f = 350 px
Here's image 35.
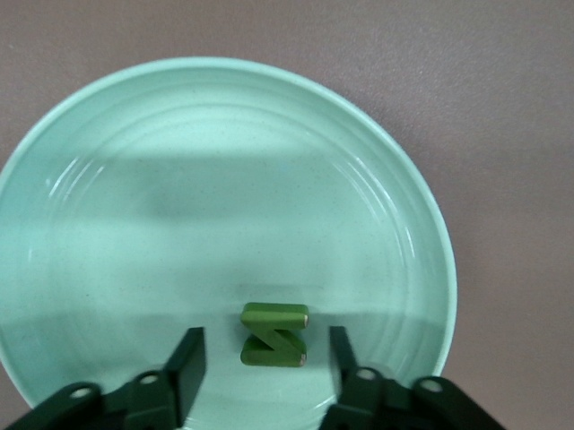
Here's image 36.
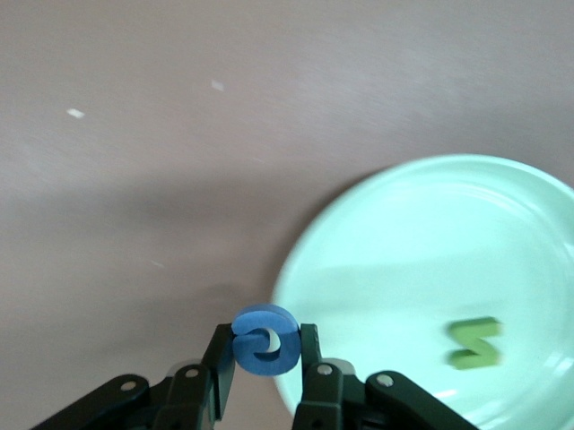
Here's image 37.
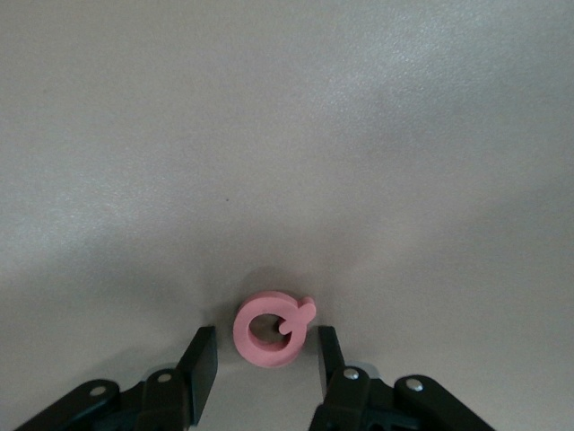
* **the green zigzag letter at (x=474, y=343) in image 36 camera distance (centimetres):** 21
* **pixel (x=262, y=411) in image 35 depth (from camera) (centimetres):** 18
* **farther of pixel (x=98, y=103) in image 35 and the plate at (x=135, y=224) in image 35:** plate at (x=135, y=224) in image 35
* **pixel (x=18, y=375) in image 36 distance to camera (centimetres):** 22
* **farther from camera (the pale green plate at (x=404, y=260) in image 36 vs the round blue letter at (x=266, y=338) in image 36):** pale green plate
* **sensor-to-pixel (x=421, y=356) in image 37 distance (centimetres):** 16
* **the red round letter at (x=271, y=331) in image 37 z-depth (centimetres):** 16
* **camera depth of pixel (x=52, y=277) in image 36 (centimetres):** 21
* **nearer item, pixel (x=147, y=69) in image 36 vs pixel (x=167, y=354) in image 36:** pixel (x=147, y=69) in image 36
